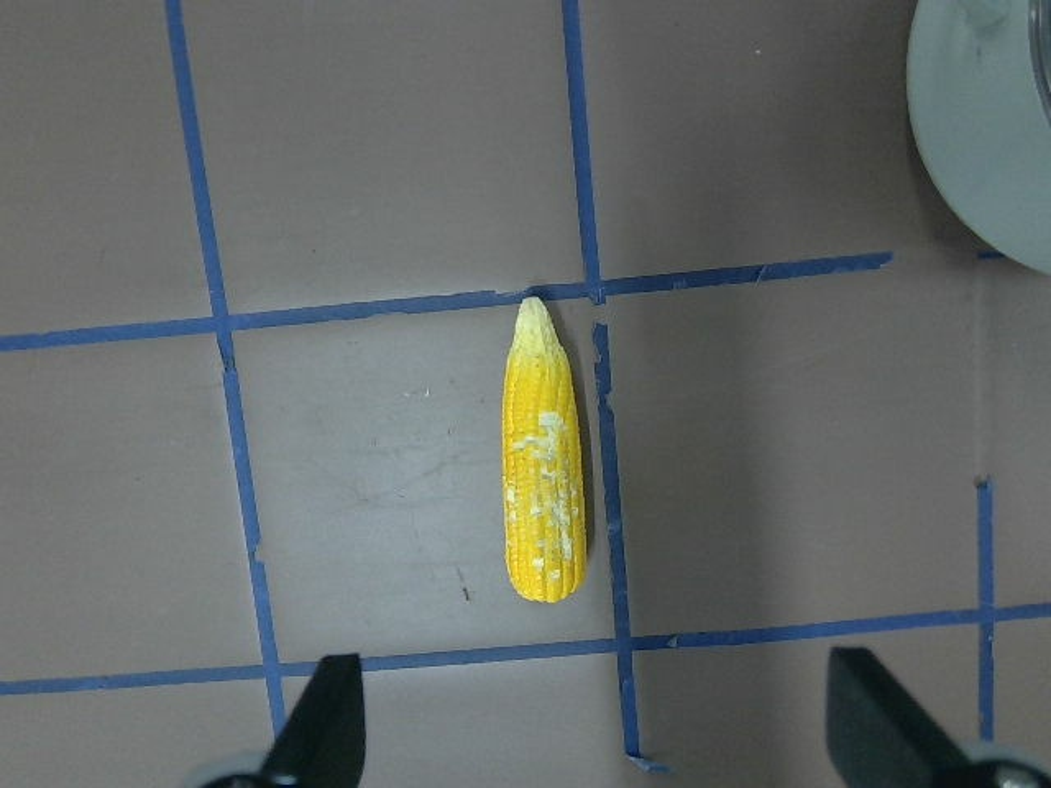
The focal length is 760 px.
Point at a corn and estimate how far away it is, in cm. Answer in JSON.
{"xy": [542, 434], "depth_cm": 43.5}
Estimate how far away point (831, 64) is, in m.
0.45
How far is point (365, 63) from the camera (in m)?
0.45
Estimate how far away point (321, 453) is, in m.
0.49
